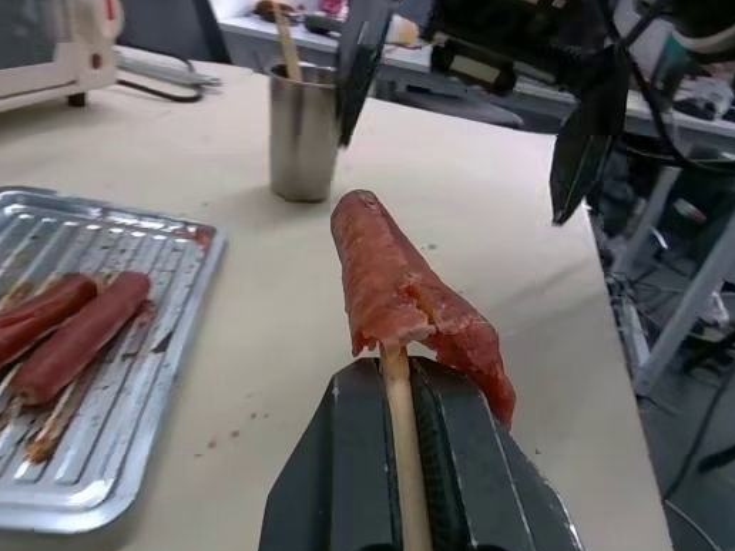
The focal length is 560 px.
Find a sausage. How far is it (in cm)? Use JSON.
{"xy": [73, 346], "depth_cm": 22.3}
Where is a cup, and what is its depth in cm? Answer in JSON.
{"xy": [304, 118], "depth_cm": 39.0}
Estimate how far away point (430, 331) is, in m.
0.10
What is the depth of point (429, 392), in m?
0.08
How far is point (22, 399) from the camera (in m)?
0.21
